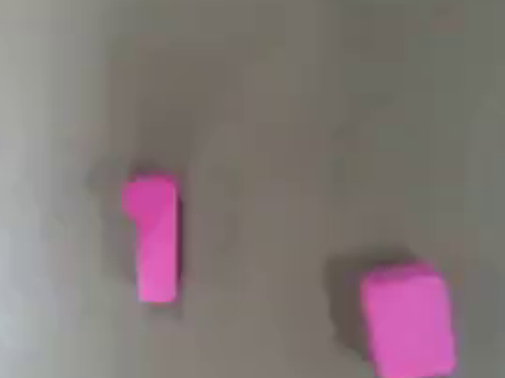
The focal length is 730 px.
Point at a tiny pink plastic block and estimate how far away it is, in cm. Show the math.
Location: (403, 297)
Endpoints: (368, 331), (449, 315)
Apparent size = √((449 − 368)² + (331 − 315)²) = 83 px
True size ≈ 2.4 cm
Depth = focal length × true size / apparent size = 730 × 2.4 / 83 = 21.1 cm
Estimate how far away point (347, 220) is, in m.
0.22
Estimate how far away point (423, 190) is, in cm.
21.8
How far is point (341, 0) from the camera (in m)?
0.21
